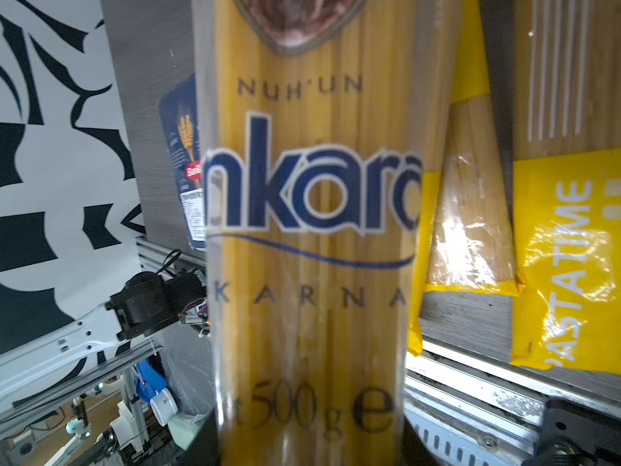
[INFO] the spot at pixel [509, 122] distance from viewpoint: 190 millimeters
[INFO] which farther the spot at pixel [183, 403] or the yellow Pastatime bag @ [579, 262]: the spot at pixel [183, 403]
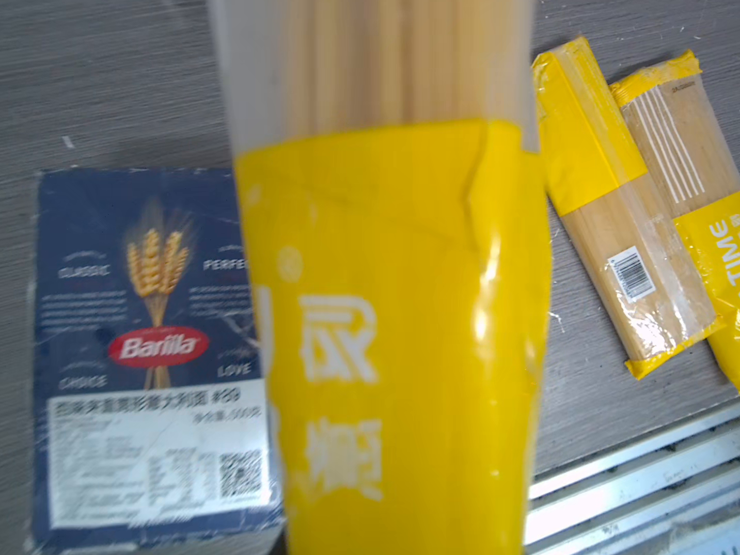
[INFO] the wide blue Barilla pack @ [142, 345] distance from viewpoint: 196 millimeters
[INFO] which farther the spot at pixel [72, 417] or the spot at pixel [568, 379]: the spot at pixel [568, 379]
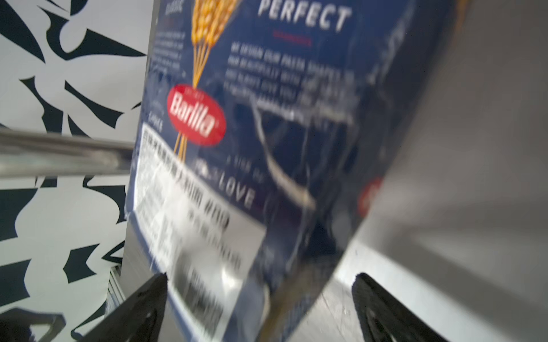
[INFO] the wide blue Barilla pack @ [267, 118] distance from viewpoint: 59 millimeters
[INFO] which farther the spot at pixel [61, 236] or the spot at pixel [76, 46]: the spot at pixel [61, 236]
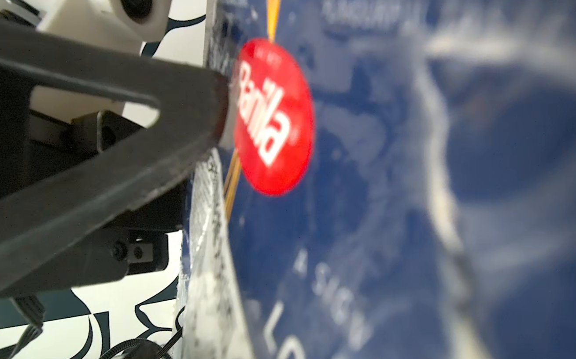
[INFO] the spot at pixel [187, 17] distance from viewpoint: 471 millimeters
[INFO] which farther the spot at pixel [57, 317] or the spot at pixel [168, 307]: the spot at pixel [168, 307]
